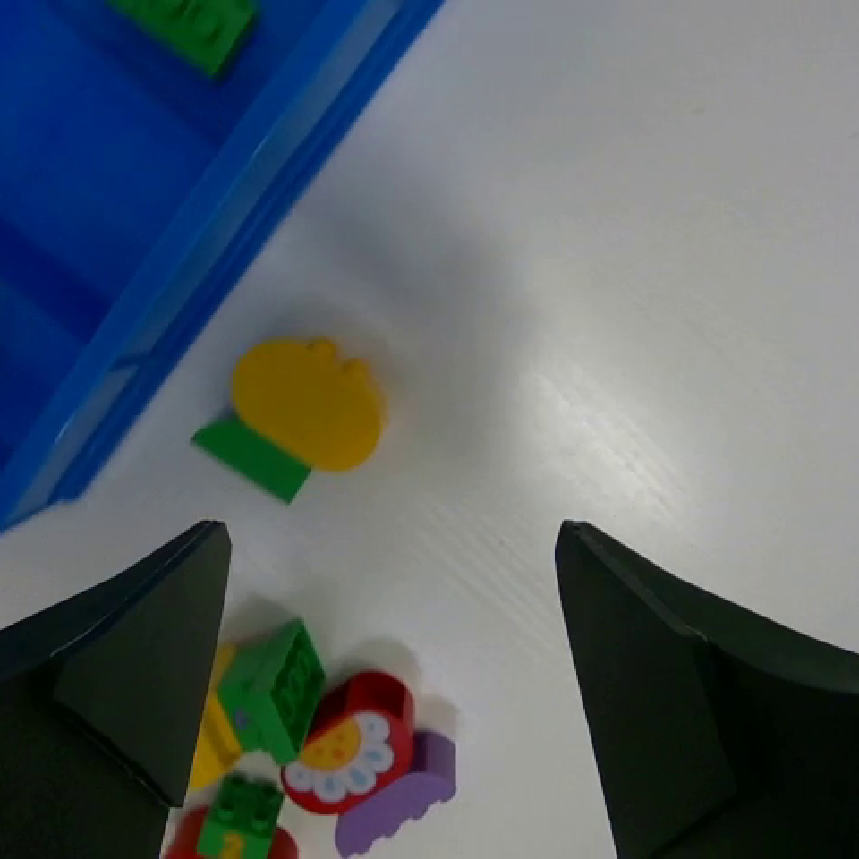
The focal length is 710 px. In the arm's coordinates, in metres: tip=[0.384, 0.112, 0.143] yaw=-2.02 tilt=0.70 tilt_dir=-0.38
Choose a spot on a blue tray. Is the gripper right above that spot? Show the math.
Blue tray: at (110, 183)
Spot straight below the gripper: (416, 431)
Offset right in the image ≈ -0.127 m
Offset up in the image ≈ 0.104 m
Image right, in the arm's axes = (cos(yaw), sin(yaw)) = (cos(-2.02), sin(-2.02)) = (-0.434, -0.901)
Image up, in the arm's axes = (-sin(yaw), cos(yaw)) = (0.901, -0.434)
Move = offset right * image right + offset up * image up = -0.127 * (-0.434, -0.901) + 0.104 * (0.901, -0.434) = (0.149, 0.069) m
New position = tip + move = (0.384, 0.112) + (0.149, 0.069) = (0.533, 0.181) m
Distance to move = sqrt(0.149^2 + 0.069^2) = 0.164 m
Lined up (within 0.02 m)? 0.164 >= 0.02, so no
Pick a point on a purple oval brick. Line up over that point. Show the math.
Purple oval brick: at (403, 800)
Spot straight below the gripper: (416, 431)
Offset right in the image ≈ -0.005 m
Offset up in the image ≈ -0.160 m
Image right, in the arm's axes = (cos(yaw), sin(yaw)) = (cos(-2.02), sin(-2.02)) = (-0.434, -0.901)
Image up, in the arm's axes = (-sin(yaw), cos(yaw)) = (0.901, -0.434)
Move = offset right * image right + offset up * image up = -0.005 * (-0.434, -0.901) + (-0.160) * (0.901, -0.434) = (-0.142, 0.074) m
New position = tip + move = (0.384, 0.112) + (-0.142, 0.074) = (0.242, 0.186) m
Distance to move = sqrt((-0.142)^2 + 0.074^2) = 0.160 m
Already lined up (within 0.02 m)? 0.160 >= 0.02, so no
